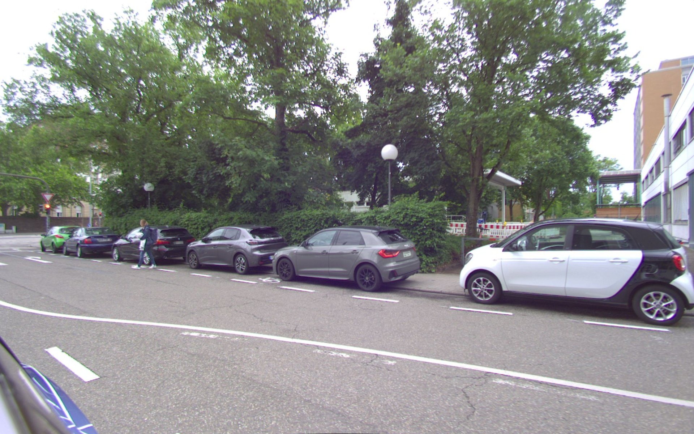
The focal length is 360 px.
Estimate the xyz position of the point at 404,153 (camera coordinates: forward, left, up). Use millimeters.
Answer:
(13816, -2406, 2319)

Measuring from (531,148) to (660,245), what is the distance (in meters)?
10.9

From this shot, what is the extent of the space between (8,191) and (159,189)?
40.5 meters

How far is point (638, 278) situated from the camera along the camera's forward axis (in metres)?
5.38

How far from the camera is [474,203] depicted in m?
13.8

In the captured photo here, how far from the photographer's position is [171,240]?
13703mm

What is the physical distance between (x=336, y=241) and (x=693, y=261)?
6127mm

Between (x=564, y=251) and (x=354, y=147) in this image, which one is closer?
(x=564, y=251)

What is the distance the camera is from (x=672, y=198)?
76.8 ft

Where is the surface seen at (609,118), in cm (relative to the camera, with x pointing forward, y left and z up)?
(1235, -916, 323)

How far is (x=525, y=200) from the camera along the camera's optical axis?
48.2 m

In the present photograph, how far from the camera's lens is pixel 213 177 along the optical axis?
16.6 metres

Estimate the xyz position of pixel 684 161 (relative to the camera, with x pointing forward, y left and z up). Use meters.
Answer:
(18.77, -17.82, 2.72)

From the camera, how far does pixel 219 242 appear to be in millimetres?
11295

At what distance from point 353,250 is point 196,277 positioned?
15.9ft

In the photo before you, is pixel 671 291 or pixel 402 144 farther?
pixel 402 144

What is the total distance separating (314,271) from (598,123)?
1195 centimetres

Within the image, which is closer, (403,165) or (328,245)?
(328,245)

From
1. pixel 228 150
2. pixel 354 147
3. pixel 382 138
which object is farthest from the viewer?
pixel 354 147

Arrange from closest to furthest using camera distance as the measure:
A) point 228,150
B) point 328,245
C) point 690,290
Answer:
1. point 690,290
2. point 328,245
3. point 228,150

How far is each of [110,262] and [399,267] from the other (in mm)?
13048

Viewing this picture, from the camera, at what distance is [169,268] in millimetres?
12269

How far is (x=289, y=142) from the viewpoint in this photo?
16902 mm
